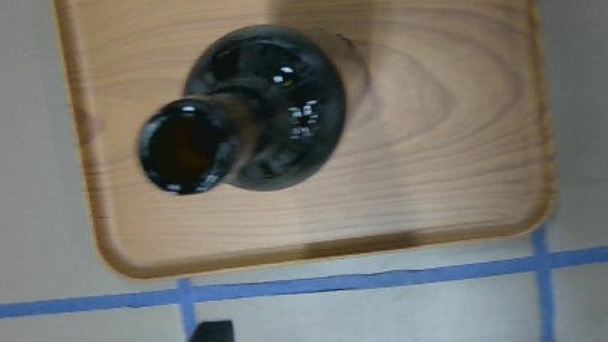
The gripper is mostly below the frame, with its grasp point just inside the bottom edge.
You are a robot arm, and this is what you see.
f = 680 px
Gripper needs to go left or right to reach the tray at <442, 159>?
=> right
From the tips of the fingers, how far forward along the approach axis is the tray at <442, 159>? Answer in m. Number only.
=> 0.290
